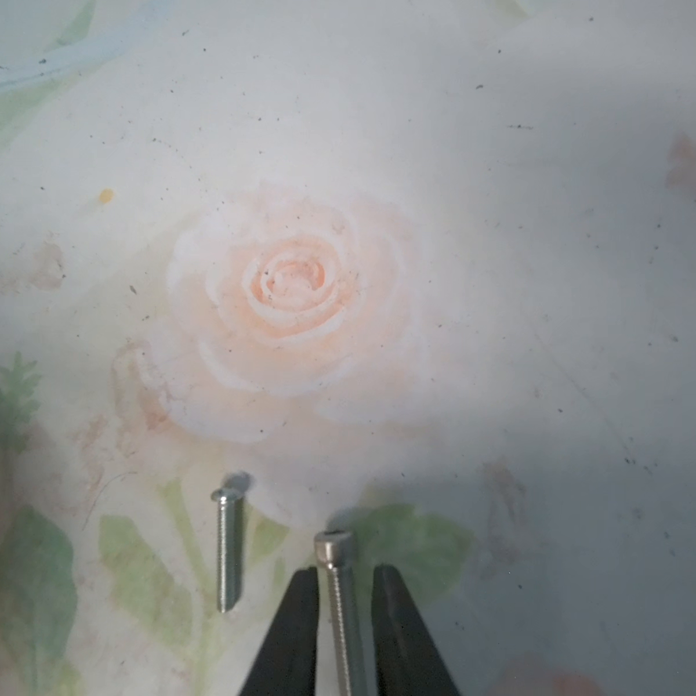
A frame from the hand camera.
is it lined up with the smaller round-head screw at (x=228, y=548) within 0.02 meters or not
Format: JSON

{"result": false}

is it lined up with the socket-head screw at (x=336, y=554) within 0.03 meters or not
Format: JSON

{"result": true}

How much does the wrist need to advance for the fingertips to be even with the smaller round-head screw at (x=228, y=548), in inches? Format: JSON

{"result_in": 1.0}

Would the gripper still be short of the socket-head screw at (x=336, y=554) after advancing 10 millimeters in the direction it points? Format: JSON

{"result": true}

